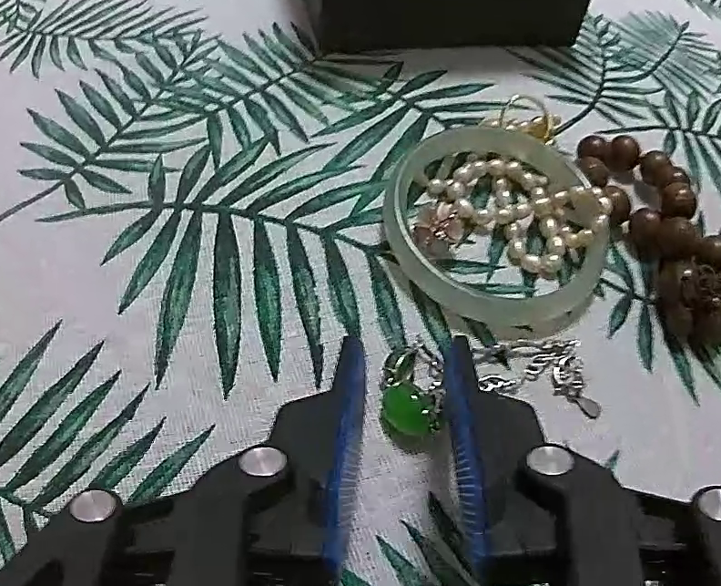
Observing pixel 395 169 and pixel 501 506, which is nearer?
pixel 501 506

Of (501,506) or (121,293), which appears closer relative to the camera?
(501,506)

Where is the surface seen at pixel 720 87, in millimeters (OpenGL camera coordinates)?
(193, 105, -241)

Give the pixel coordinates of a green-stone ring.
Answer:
[408, 406]

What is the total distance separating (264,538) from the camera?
0.073 metres

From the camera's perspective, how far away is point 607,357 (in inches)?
5.90

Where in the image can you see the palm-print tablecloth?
[62,233]

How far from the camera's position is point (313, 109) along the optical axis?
198 millimetres

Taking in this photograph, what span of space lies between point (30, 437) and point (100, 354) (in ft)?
0.100

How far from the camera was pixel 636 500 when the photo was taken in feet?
0.240

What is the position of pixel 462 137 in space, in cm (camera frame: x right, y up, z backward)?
(3.4, 5.1, -17.8)

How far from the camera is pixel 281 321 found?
0.150 meters

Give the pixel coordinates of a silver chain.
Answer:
(535, 365)

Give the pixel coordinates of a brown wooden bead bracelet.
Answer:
(672, 224)

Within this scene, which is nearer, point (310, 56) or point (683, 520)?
point (683, 520)

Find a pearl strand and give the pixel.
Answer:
[526,215]

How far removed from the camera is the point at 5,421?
4.88 inches

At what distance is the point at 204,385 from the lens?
137 mm

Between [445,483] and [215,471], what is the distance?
0.066 m

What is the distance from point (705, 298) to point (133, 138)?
19.7 centimetres

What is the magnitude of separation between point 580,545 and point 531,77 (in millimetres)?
209

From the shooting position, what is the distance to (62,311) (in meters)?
0.144

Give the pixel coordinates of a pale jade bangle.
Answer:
[499, 302]
